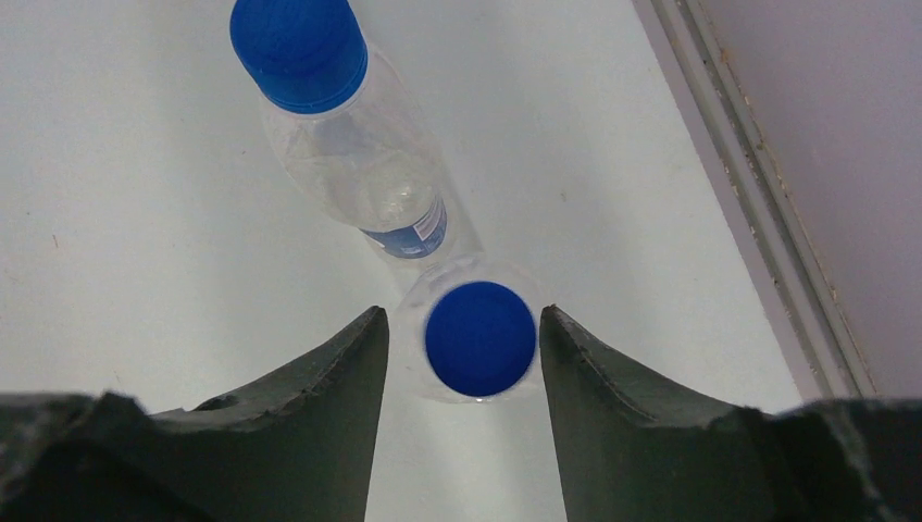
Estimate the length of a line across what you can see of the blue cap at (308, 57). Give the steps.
Physical span ≈ 3.1 cm
Edges: (238, 57), (366, 57)
Apparent span = 366 − 238 = 128 px
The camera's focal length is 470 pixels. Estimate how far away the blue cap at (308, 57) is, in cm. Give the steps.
Distance = focal length × physical span / apparent span = 470 × 3.1 / 128 = 11.4 cm
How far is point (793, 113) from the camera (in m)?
0.348
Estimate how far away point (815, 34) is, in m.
0.309
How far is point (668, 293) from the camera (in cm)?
32.9
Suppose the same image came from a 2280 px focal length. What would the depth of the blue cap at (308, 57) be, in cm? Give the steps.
Distance = focal length × physical span / apparent span = 2280 × 3.1 / 128 = 55.2 cm
